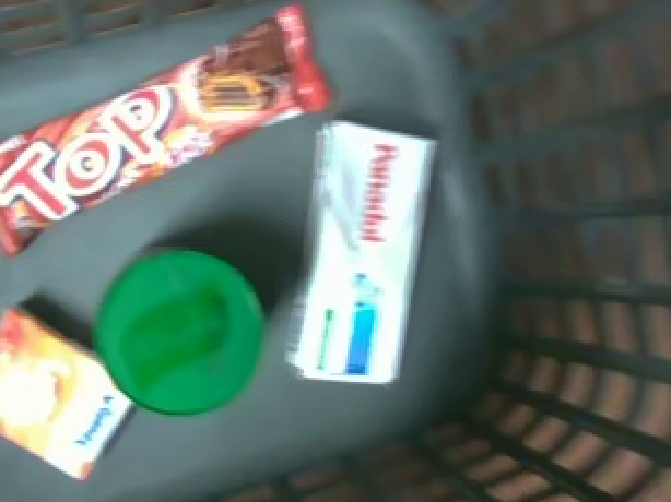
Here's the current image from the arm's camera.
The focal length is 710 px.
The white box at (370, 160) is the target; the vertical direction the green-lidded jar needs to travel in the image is up.
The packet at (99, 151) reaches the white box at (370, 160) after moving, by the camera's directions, 12.9 cm to the right, 0.1 cm down and 1.6 cm forward.
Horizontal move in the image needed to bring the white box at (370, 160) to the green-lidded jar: left.
